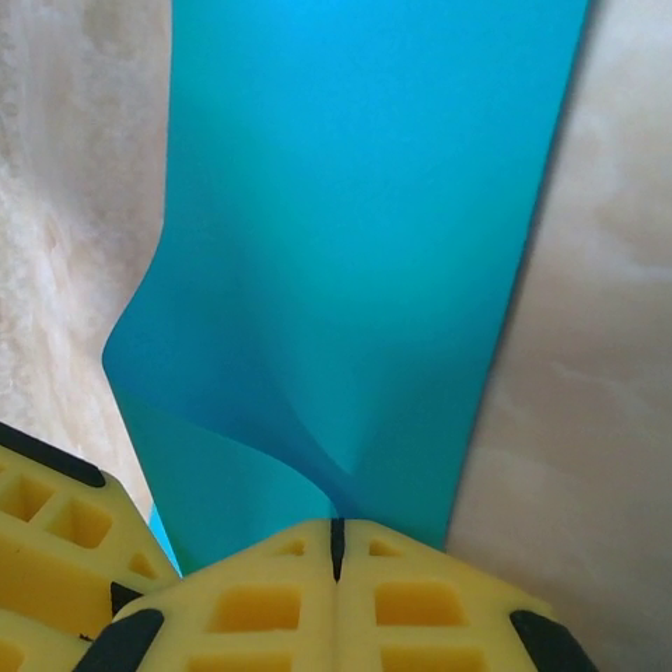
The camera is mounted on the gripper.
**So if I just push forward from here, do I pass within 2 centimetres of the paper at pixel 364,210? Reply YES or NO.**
NO

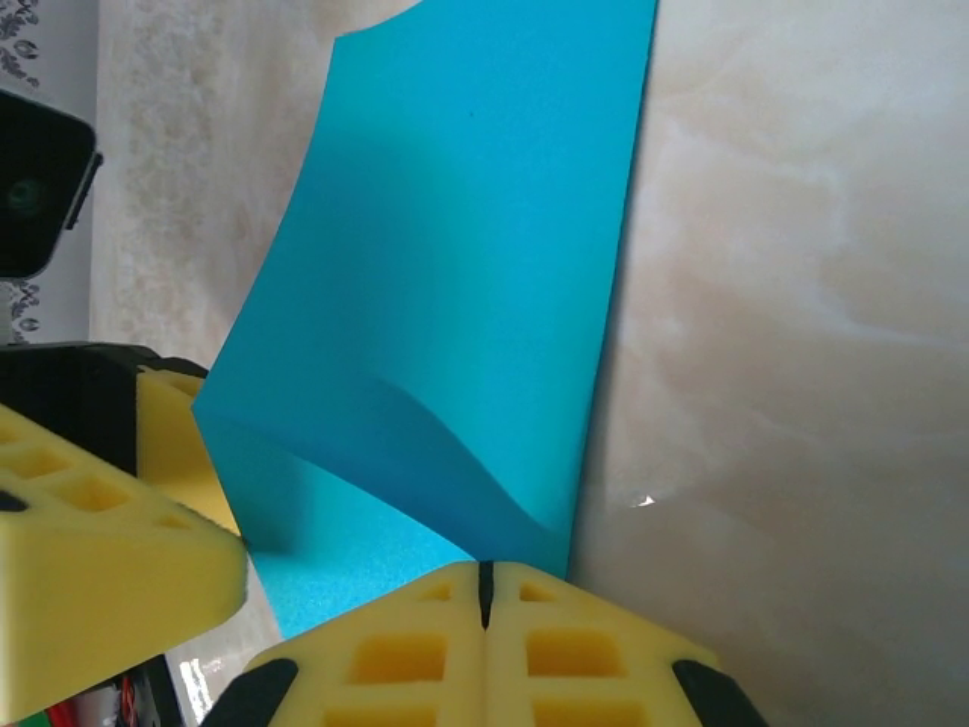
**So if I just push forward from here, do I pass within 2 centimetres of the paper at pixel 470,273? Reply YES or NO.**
NO

